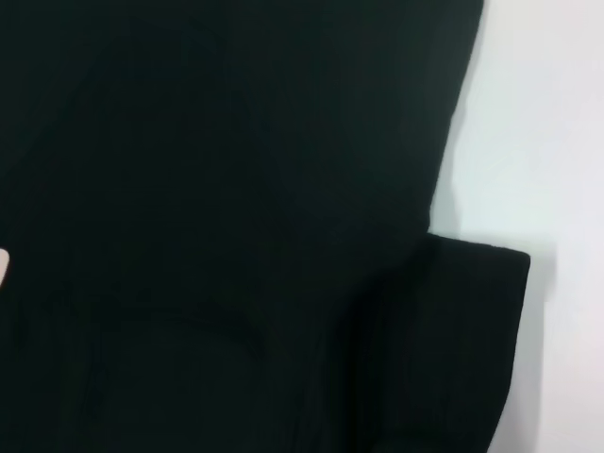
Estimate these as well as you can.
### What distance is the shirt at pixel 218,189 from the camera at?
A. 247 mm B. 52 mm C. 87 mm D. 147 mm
A.

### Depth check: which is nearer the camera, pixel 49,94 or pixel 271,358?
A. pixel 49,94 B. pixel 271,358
B.

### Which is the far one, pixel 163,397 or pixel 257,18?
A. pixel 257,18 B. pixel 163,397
A.

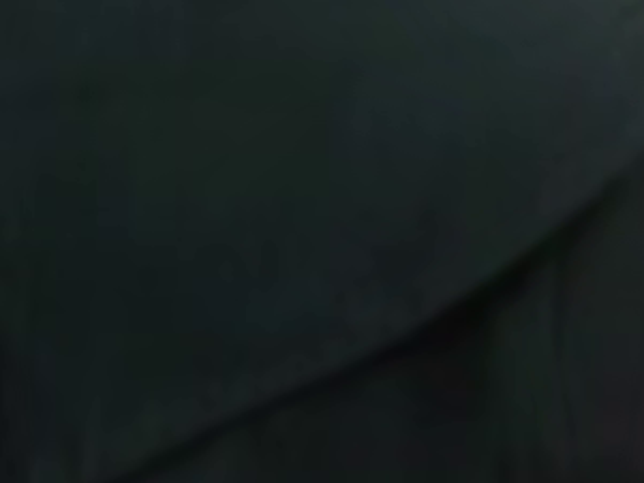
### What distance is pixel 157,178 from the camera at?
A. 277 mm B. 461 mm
A.

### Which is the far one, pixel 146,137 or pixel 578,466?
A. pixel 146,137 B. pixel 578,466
A.

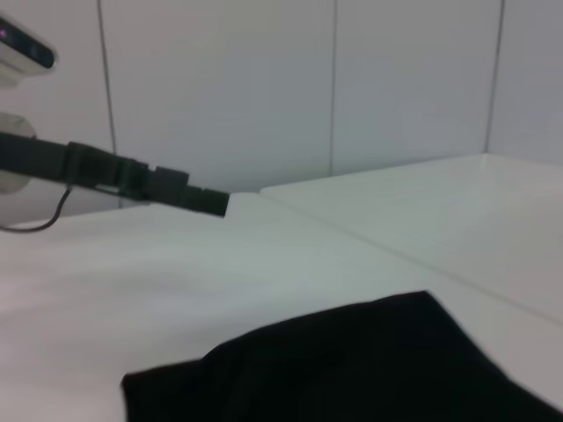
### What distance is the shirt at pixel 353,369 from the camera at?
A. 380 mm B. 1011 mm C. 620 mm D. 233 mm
A.

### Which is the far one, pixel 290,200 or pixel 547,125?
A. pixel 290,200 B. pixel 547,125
B.

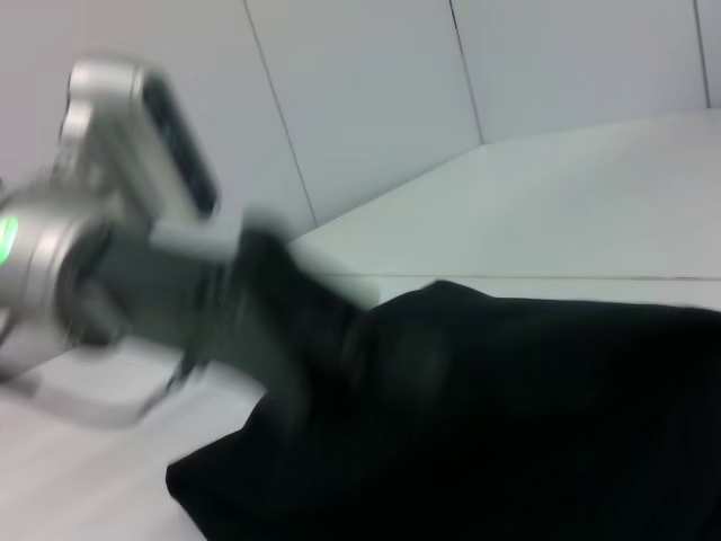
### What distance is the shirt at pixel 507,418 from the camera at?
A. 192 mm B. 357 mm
B.

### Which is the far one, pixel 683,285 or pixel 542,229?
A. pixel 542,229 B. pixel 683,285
A.

